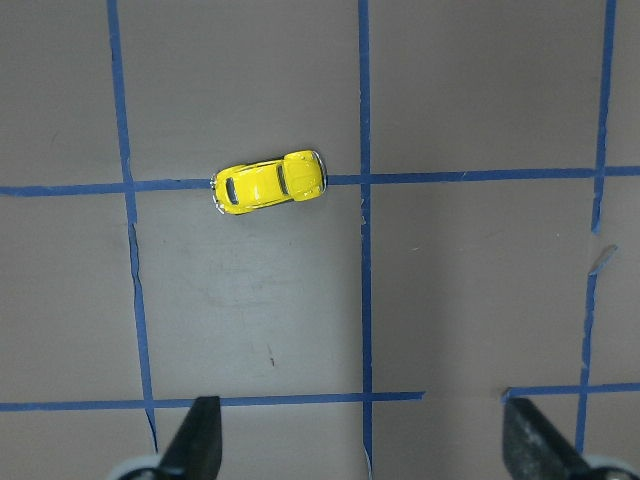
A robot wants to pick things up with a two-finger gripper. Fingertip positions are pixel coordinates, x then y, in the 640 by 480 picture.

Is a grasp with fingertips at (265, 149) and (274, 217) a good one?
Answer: Yes

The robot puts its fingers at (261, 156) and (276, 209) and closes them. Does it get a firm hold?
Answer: Yes

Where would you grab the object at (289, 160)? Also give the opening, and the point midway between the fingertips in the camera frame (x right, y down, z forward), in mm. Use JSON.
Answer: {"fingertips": [[261, 151], [277, 214]], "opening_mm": 65, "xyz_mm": [-55, -56, 467]}

